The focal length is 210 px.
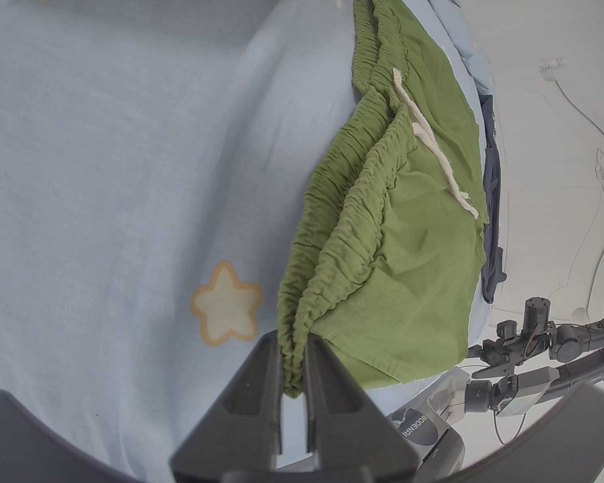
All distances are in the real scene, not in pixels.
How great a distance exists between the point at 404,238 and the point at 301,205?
73 mm

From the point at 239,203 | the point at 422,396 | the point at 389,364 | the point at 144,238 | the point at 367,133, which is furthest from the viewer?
the point at 422,396

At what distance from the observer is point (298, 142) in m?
0.104

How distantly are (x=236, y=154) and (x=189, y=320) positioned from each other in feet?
0.244

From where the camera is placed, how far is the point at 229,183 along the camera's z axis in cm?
8.5

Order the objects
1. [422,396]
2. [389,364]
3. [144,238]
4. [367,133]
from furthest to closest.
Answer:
1. [422,396]
2. [389,364]
3. [367,133]
4. [144,238]

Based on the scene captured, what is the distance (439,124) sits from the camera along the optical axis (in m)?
0.169

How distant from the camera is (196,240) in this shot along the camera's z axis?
0.078 meters

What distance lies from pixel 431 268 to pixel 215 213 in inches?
6.20

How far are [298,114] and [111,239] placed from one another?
0.106m

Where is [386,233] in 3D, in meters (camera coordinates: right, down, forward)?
(0.048, -0.004, 0.115)

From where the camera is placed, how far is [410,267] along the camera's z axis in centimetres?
13.1

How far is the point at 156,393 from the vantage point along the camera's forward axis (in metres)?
0.070

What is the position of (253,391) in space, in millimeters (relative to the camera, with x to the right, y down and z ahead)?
(-15, 47, 58)

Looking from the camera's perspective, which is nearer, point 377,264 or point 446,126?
point 377,264

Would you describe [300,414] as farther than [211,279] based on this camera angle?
Yes

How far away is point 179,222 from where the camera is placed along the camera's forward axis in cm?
7.3

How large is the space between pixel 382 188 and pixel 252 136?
72 mm

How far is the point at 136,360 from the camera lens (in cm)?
6.5

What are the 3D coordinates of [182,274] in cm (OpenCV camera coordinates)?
(-4.7, 1.4, 7.6)

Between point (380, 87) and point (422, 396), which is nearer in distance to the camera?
point (380, 87)

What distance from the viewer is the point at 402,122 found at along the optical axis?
0.355ft

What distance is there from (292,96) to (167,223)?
0.297 feet
